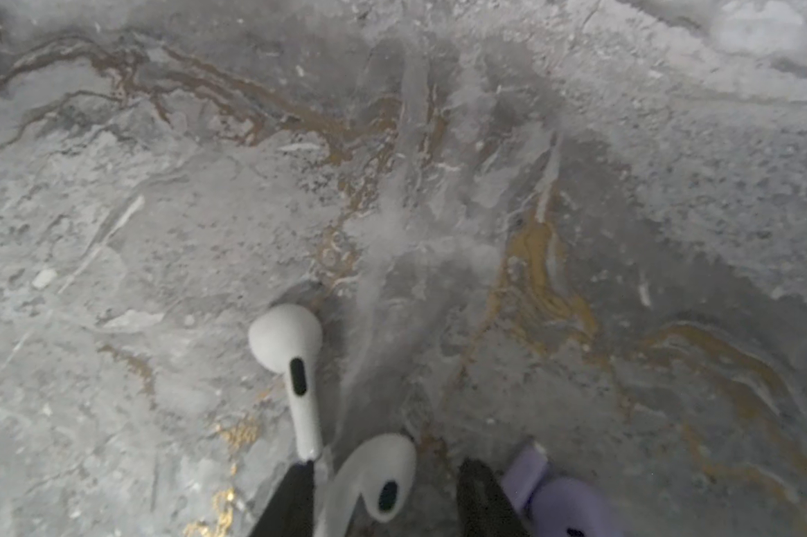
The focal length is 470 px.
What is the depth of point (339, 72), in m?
0.12
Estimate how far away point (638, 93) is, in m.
0.12
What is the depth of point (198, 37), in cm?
12.8
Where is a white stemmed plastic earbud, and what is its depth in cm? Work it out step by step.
Pixel: (377, 475)
Edge pixels: (331, 483), (386, 521)
Span in the image = sqrt((386 - 331)^2 + (521 - 483)^2) = 67 px
Physical span ≈ 1.5 cm
Distance = focal length * physical span / span in the image = 470 * 1.5 / 67 = 10.5 cm
